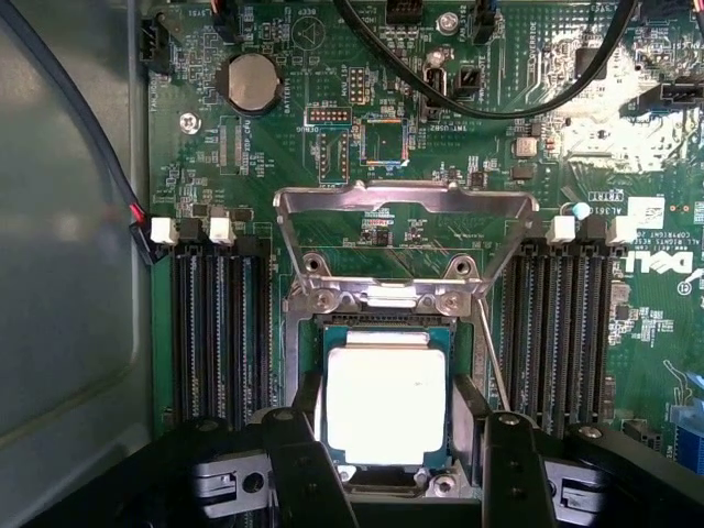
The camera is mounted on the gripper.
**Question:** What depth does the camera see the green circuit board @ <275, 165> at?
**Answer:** 16.4 cm

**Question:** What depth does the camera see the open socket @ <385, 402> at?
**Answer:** 14.7 cm

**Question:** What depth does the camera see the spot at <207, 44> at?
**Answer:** 16.1 cm

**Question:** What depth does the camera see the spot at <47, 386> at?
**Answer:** 11.9 cm

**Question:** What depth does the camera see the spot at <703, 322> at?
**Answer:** 16.1 cm

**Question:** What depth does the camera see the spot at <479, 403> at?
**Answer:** 12.6 cm

